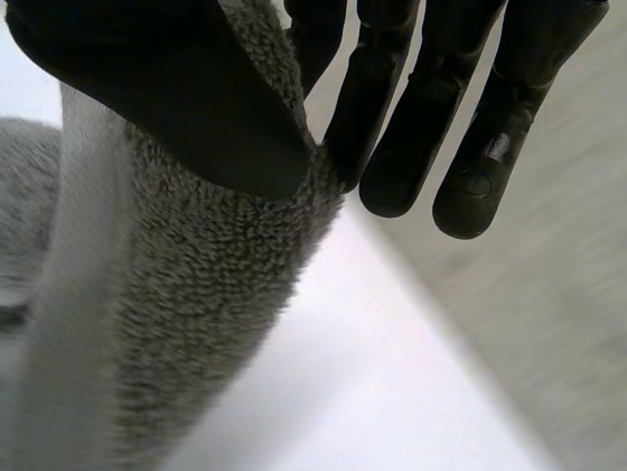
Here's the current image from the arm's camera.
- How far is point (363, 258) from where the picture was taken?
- 60.6 cm
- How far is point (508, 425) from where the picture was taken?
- 56.1 cm
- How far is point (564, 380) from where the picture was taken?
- 52.3 cm
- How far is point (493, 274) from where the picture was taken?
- 56.3 cm
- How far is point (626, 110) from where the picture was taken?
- 47.3 cm
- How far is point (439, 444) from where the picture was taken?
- 45.1 cm
